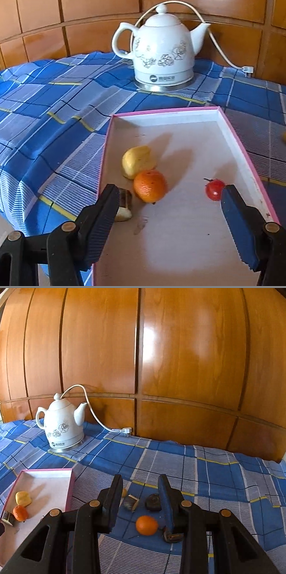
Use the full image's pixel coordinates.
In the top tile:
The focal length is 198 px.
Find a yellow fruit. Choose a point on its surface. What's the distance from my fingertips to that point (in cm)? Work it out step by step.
Where the fingertips would meet: pixel (169, 187), depth ≈ 13.1 cm
Yellow fruit: pixel (137, 161), depth ≈ 24.6 cm
Forward = object depth - fingertip depth = 24.6 - 13.1 = 11.5 cm
Right of the fingertips ≈ -4.1 cm
Down from the fingertips ≈ -0.1 cm
Total distance = sqrt(forward^2 + right^2 + down^2) = sqrt(11.5^2 + (-4.1)^2 + (-0.1)^2) = 12.2 cm
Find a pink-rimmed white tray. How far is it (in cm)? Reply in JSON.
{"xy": [164, 111], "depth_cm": 33.0}
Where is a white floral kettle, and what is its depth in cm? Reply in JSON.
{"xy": [161, 56], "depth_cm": 39.3}
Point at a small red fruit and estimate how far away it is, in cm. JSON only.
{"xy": [215, 189], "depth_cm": 21.6}
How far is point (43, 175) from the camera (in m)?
0.246
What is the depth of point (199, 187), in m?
0.244
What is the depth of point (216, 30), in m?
0.503
